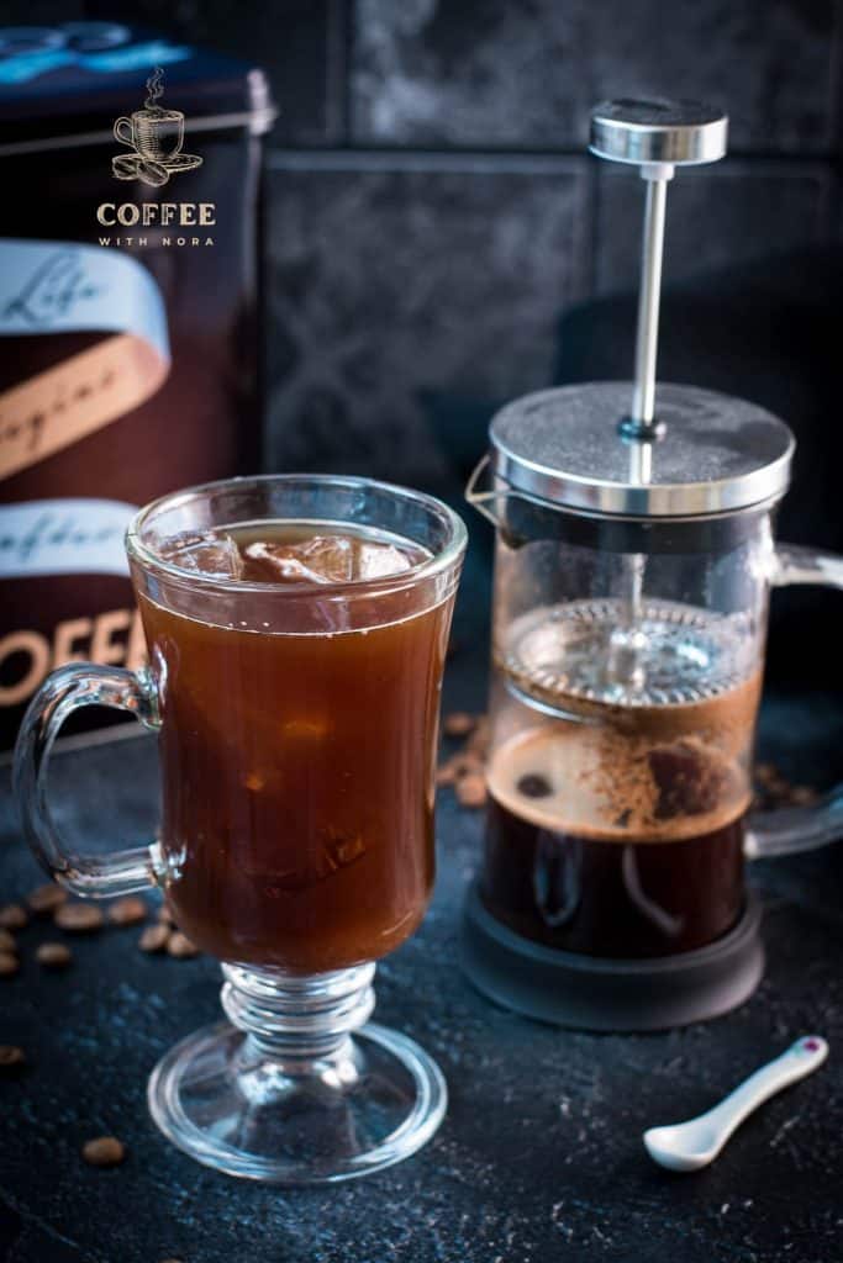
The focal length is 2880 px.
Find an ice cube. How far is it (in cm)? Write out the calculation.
Pixel: (306, 560)
Endpoints: (246, 555), (353, 561)
Apparent size = √((353 − 246)² + (561 − 555)²) = 107 px
Real size ≈ 2.4 cm
Distance = focal length × real size / apparent size = 2880 × 2.4 / 107 = 64.6 cm
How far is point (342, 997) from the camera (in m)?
0.66
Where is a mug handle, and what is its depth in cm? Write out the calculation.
Pixel: (36, 769)
Endpoints: (75, 665), (87, 897)
Apparent size = √((87 − 75)² + (897 − 665)²) = 232 px
Real size ≈ 5.3 cm
Distance = focal length × real size / apparent size = 2880 × 5.3 / 232 = 65.8 cm
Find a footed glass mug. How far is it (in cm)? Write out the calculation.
Pixel: (283, 803)
Endpoints: (273, 480), (288, 1182)
Apparent size = √((288 − 273)² + (1182 − 480)²) = 702 px
Real size ≈ 15.8 cm
Distance = focal length × real size / apparent size = 2880 × 15.8 / 702 = 64.8 cm
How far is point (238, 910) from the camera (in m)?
0.64
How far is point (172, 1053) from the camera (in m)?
0.69
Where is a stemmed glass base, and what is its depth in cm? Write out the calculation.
Pixel: (298, 1082)
Endpoints: (151, 1079), (443, 1084)
Apparent size = √((443 − 151)² + (1084 − 1079)²) = 292 px
Real size ≈ 6.9 cm
Distance = focal length × real size / apparent size = 2880 × 6.9 / 292 = 68.1 cm
